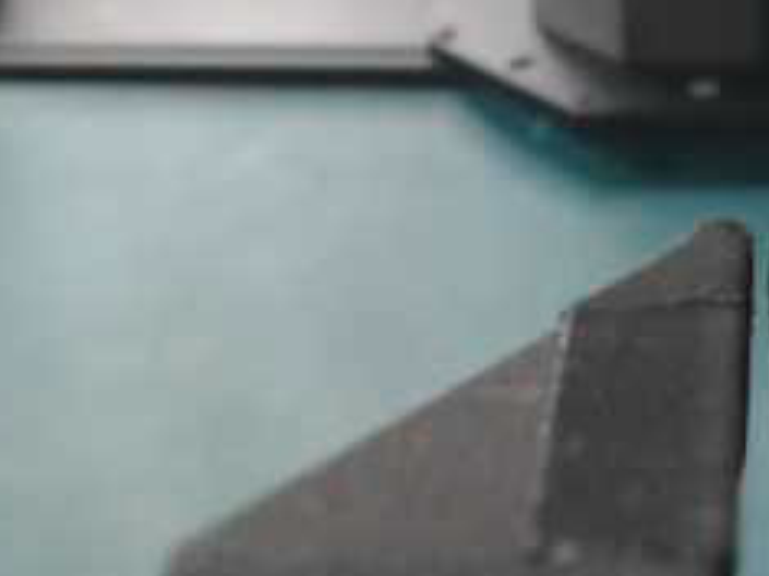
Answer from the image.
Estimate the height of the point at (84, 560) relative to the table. Measured up from the table, the point at (84, 560) is at 0 millimetres.
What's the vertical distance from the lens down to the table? The camera is 383 millimetres above the table.
